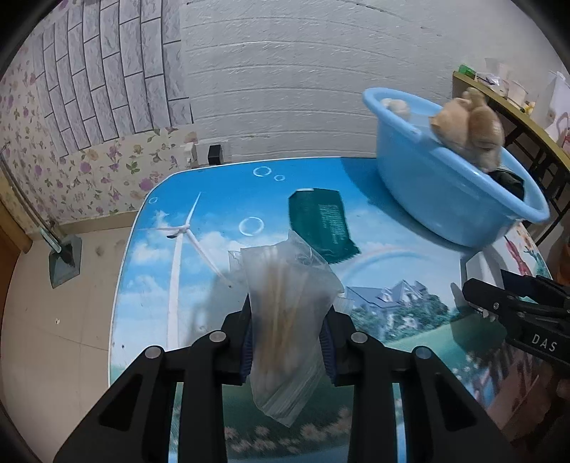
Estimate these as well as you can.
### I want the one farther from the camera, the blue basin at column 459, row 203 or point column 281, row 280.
The blue basin at column 459, row 203.

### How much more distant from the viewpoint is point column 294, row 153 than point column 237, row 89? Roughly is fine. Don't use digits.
Twenty-one centimetres.

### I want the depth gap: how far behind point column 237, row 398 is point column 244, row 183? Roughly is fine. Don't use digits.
Twelve centimetres.

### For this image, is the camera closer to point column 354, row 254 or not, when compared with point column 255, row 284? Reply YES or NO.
NO.

